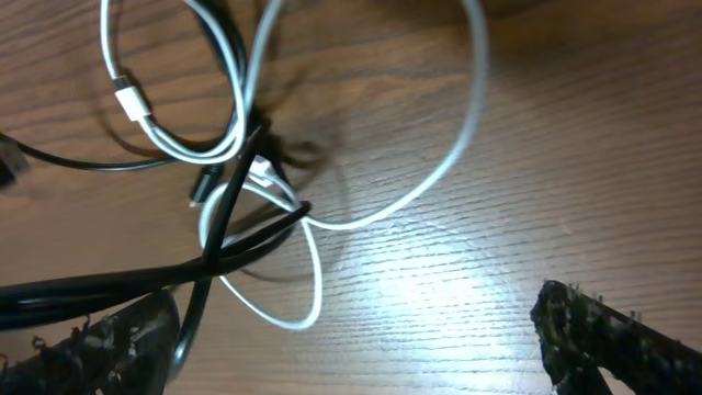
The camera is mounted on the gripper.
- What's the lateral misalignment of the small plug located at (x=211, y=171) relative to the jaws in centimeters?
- left 7.9 cm
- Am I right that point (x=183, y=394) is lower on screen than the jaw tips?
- yes
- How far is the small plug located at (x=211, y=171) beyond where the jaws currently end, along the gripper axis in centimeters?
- 11.8 cm
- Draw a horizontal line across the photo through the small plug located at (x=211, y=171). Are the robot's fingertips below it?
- yes
